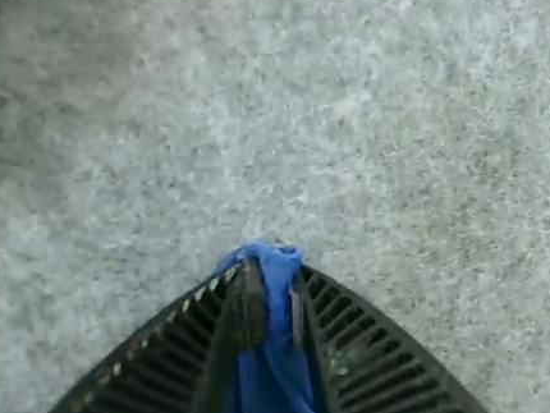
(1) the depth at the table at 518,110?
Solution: 14.0 centimetres
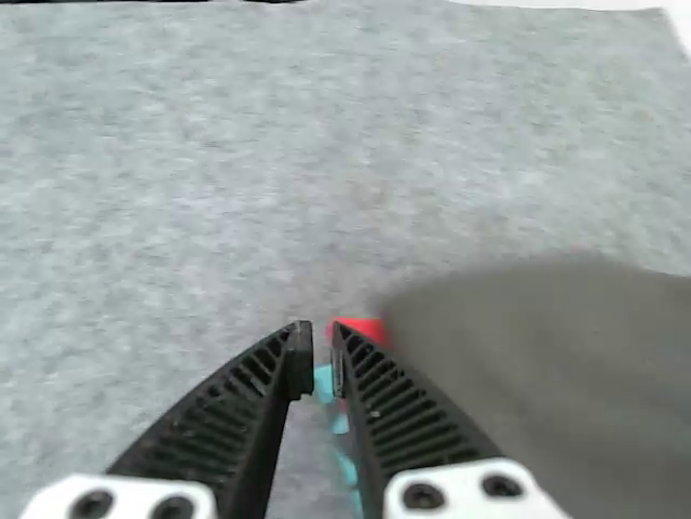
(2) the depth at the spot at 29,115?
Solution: 22.4 centimetres
